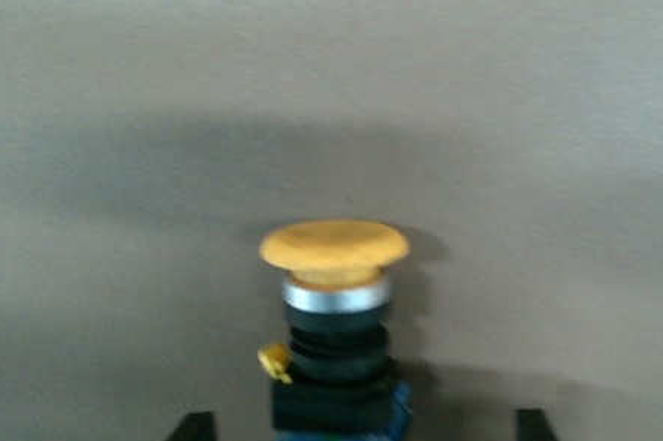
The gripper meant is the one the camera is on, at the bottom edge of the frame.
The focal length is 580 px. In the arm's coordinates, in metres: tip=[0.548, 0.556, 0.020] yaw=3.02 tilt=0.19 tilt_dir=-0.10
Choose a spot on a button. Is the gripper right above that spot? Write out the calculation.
Button: pixel (334, 355)
Spot straight below the gripper: (366, 425)
Offset right in the image ≈ -0.006 m
Offset up in the image ≈ 0.023 m
Image right, in the arm's axes = (cos(yaw), sin(yaw)) = (cos(3.02), sin(3.02)) = (-0.993, 0.121)
Image up, in the arm's axes = (-sin(yaw), cos(yaw)) = (-0.121, -0.993)
Move = offset right · image right + offset up · image up = -0.006 · (-0.993, 0.121) + 0.023 · (-0.121, -0.993) = (0.003, -0.024) m
Target = tip + move = (0.548, 0.556) + (0.003, -0.024) = (0.551, 0.532) m
Distance to move = √(0.003² + (-0.024)²) = 0.024 m
Lined up (within 0.02 m)? 0.024 ≥ 0.02, so no
